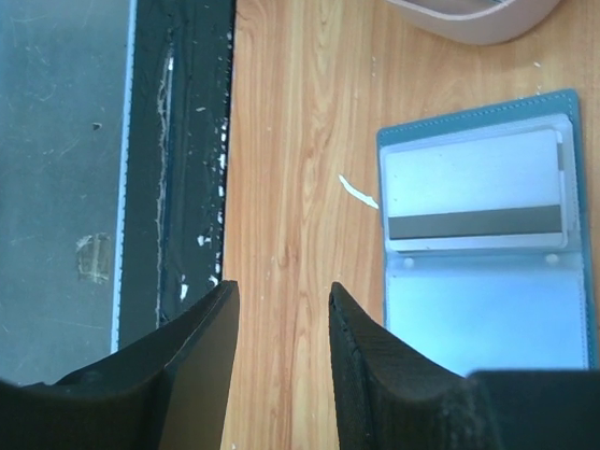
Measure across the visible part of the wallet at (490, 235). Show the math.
Physical size ≈ 9.8 cm
Edges: (384, 243), (587, 228)
Size in pixels = sqrt((587 - 384)^2 + (243 - 228)^2) = 204 px
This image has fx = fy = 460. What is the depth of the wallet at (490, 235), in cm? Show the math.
Distance = focal length * physical size / size in pixels = 460 * 9.8 / 204 = 22.1 cm
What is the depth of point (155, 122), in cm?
39.7
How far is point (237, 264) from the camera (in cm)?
33.9
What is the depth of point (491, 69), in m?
0.243
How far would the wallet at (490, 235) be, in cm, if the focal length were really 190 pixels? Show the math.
Distance = focal length * physical size / size in pixels = 190 * 9.8 / 204 = 9.1 cm
